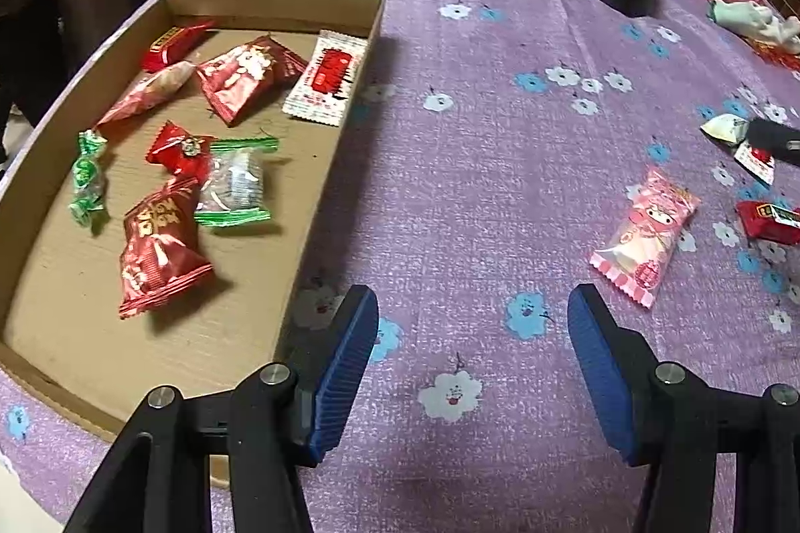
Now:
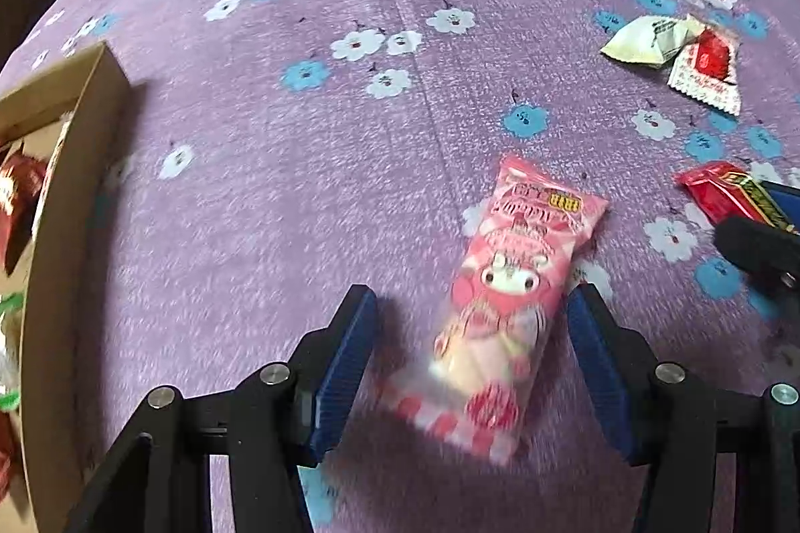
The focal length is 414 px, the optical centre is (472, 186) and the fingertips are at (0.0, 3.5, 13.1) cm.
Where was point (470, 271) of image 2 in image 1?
[639, 209]
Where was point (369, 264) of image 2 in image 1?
[578, 197]
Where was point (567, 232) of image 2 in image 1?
[684, 205]
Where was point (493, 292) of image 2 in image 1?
[652, 219]
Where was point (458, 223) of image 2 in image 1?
[624, 191]
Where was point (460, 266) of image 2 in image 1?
[630, 208]
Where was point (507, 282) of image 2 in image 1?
[658, 217]
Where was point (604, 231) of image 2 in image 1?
[694, 218]
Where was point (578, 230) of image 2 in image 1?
[688, 207]
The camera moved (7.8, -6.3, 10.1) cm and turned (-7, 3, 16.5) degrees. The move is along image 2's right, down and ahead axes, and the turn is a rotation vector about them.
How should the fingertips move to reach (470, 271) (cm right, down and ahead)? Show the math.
Same point in image 1: (639, 209)
Lens distortion: small
With the camera's turn undone = (639, 209) rotated by (7, -3, -16.5) degrees = (608, 114)
Disparity in y = 114 - 271 = -157 px
Pixels from centre = 114 - 186 = -72 px
Depth = (focal length × move down - pixels from centre × move ahead) / disparity = (414 × (-6.3) - (-72) × 10.1) / (-157) = (-2608.2 - (-727.2)) / (-157) = -1881 / (-157) = 12.0 cm
Right of the camera = (x - centre x) × depth / focal length = (470 - 472) × 12.0 / 414 = -0.1 cm
Down from the camera = (y - centre y) × depth / focal length = (271 - 186) × 12.0 / 414 = 2.5 cm
Offset = (right, down, depth) - fingertips = (-0.1, 2.5, 12.0) - (0.0, 3.5, 13.1) = (-0.1, -1.0, -1.1) cm
Between the fingers? maybe
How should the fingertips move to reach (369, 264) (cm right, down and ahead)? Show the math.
Same point in image 1: (578, 197)
Lens distortion: small
With the camera's turn undone = (578, 197) rotated by (7, -3, -16.5) degrees = (548, 120)
Disparity in x = 548 - 369 = 179 px
Pixels from centre = 548 - 472 = 76 px
Depth = (focal length × move right - pixels from centre × move ahead) / disparity = (414 × 7.8 - 76 × 10.1) / 179 = (3229.2 - 767.6) / 179 = 2461.6 / 179 = 13.8 cm
Right of the camera ≈ -3.5 cm
Down from the camera ≈ 2.7 cm
Offset = (right, down, depth) - fingertips = (-3.5, 2.7, 13.8) - (0.0, 3.5, 13.1) = (-3.5, -0.8, 0.7) cm
Between the fingers? maybe
